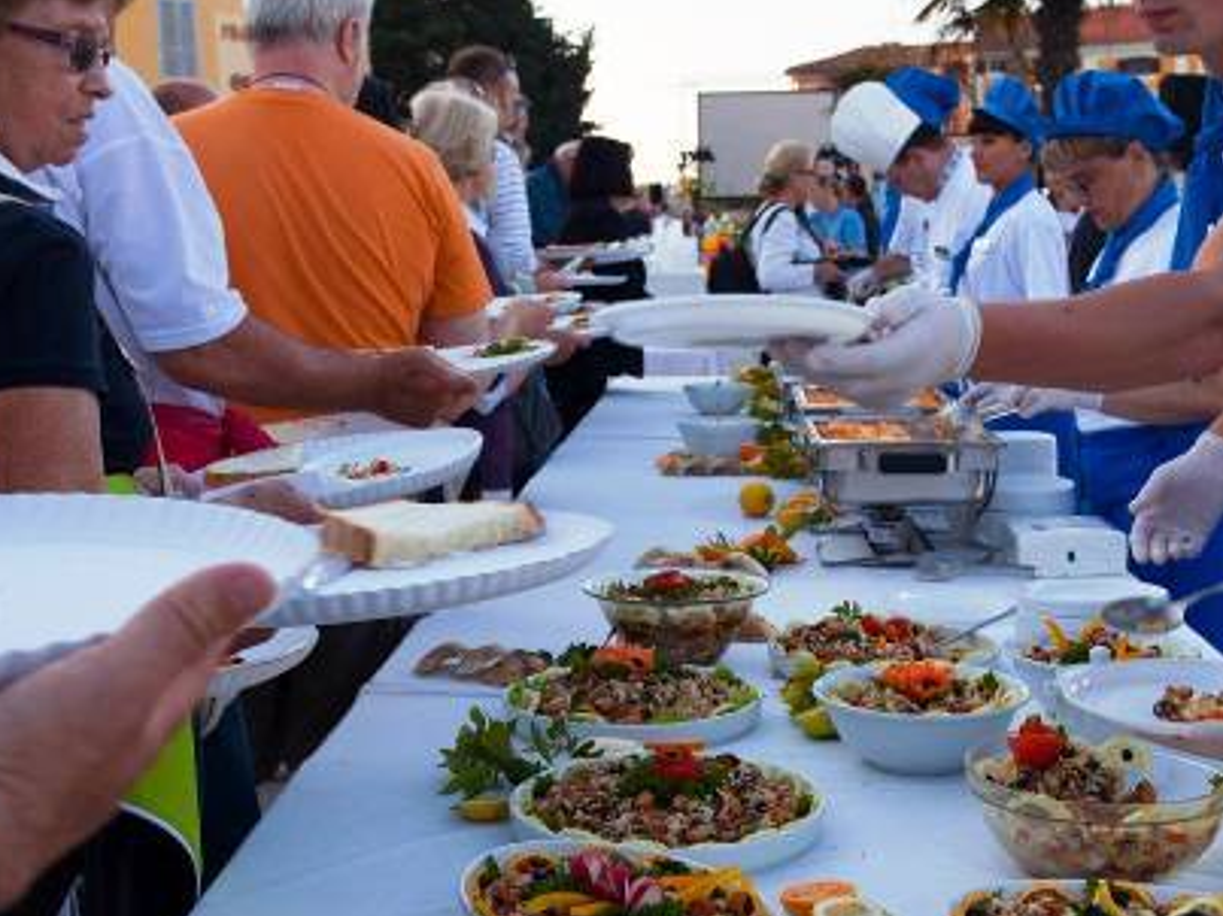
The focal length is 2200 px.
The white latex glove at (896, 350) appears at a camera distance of 1.8 m.
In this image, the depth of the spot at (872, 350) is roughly 1.8 m.
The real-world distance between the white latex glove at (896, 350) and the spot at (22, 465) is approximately 0.7 m.
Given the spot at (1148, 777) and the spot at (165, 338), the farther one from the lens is the spot at (165, 338).
